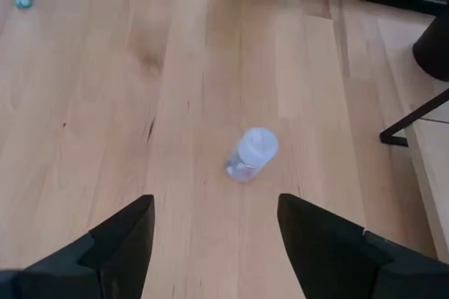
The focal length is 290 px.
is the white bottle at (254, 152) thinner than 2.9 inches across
yes
